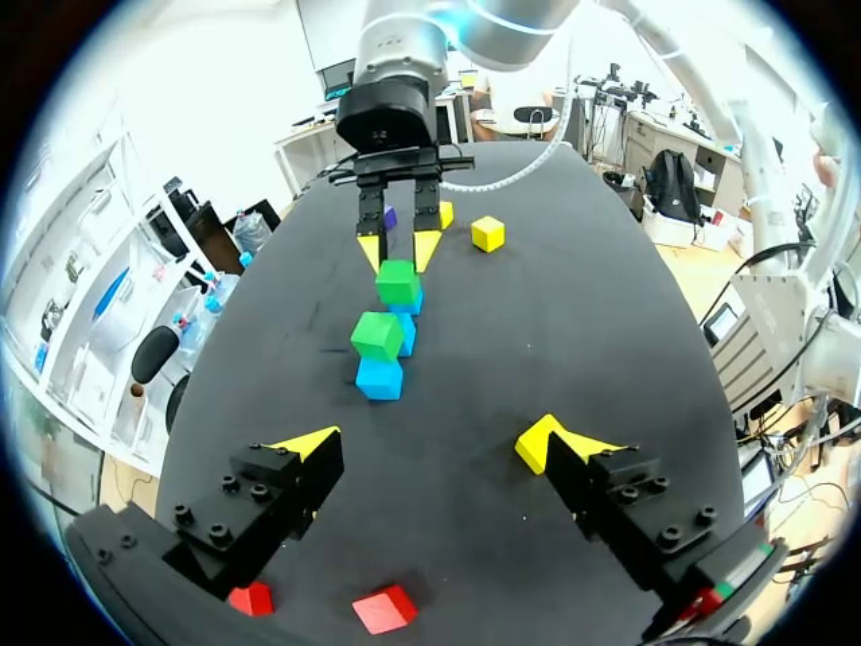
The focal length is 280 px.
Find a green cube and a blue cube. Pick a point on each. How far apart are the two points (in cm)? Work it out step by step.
Green cube: pixel (378, 335), depth ≈ 21.3 cm
Blue cube: pixel (381, 377), depth ≈ 22.3 cm
Difference across the image ≈ 3.4 cm
Depth difference = 22.3 - 21.3 = 1.0 cm
Straight-line distance = √(difference across the image² + depth difference²) = √(3.4² + 1.0²) = 3.5 cm
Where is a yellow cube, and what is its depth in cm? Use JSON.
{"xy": [489, 232], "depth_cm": 32.1}
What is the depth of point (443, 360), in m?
0.261
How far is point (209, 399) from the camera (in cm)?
26.5
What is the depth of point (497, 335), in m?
0.269
